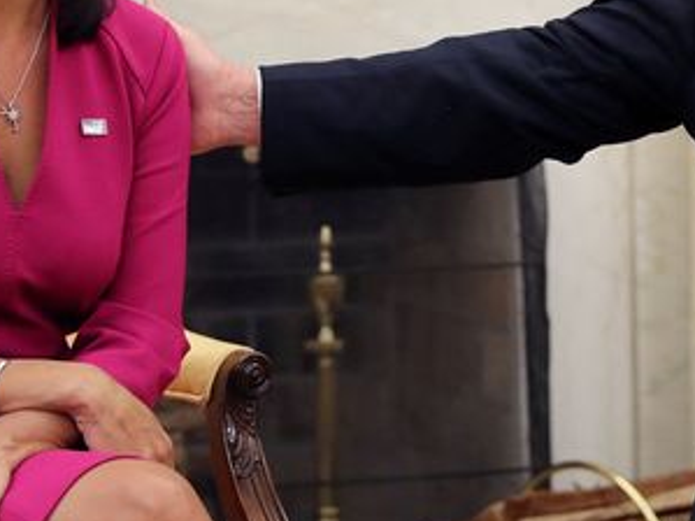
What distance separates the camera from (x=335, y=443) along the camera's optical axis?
427 centimetres

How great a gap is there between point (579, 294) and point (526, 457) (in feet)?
1.01

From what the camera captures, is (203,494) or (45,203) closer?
(45,203)

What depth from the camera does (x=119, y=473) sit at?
2105 millimetres

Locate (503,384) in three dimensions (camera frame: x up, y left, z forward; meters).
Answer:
(-0.22, -0.27, 4.31)

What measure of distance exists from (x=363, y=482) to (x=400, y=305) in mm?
312

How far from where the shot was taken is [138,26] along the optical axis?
2.38 metres

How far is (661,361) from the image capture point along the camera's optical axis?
14.4ft

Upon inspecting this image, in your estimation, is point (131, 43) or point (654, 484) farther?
point (654, 484)

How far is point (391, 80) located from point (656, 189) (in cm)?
203

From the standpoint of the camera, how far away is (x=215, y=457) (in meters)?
2.45

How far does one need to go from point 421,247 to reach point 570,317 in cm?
33

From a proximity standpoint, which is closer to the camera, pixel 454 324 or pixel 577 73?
pixel 577 73

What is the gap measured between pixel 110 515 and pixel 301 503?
2.18 metres

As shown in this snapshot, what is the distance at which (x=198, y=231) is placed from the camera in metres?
4.22

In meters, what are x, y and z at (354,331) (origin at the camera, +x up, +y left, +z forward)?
(-0.12, -0.01, 4.27)

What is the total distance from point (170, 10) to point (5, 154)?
6.45 feet

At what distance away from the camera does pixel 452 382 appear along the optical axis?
430 cm

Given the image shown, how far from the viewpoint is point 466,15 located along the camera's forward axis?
4.27 m

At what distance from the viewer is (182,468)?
423 centimetres

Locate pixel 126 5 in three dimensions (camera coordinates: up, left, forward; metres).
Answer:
(0.25, 0.22, 2.41)
